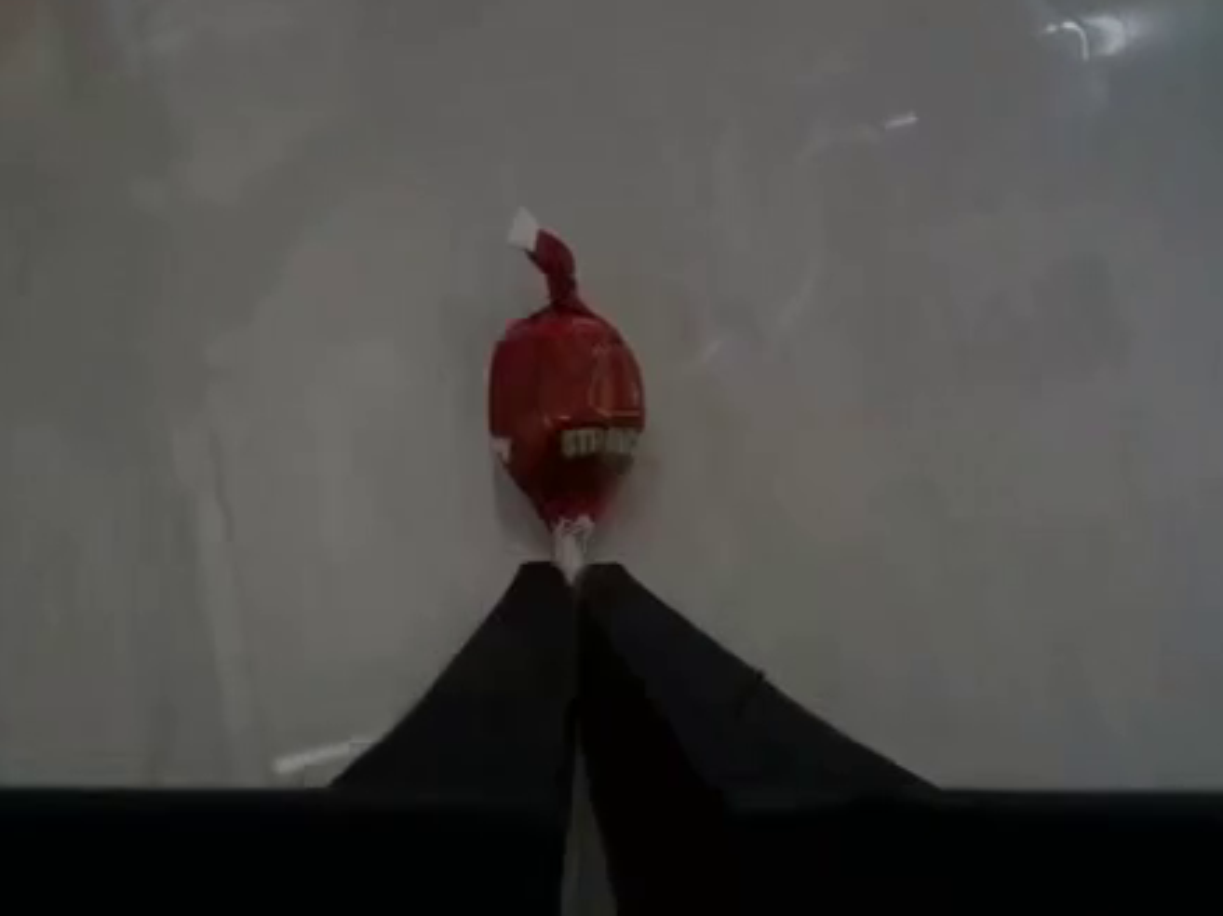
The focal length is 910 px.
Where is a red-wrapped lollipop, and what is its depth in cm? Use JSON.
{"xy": [565, 406], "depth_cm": 10.3}
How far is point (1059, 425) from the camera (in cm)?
10.7
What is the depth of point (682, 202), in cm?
12.1
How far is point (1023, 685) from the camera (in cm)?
9.7
